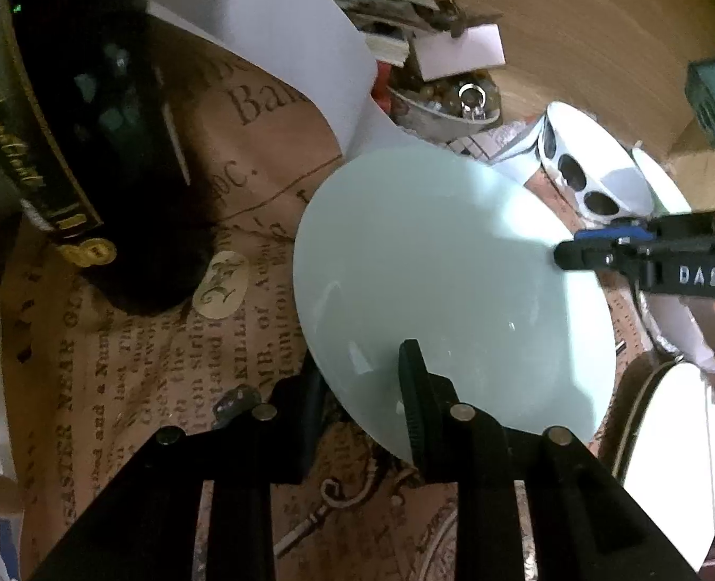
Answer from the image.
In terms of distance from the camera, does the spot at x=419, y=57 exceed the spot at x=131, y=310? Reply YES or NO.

YES.

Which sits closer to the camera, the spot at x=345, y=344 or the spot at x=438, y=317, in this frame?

The spot at x=345, y=344.

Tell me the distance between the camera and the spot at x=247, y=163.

0.127 m.

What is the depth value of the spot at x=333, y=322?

0.112 m.

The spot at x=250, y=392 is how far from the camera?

0.121 m.

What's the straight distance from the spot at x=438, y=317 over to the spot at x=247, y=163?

0.106 m.

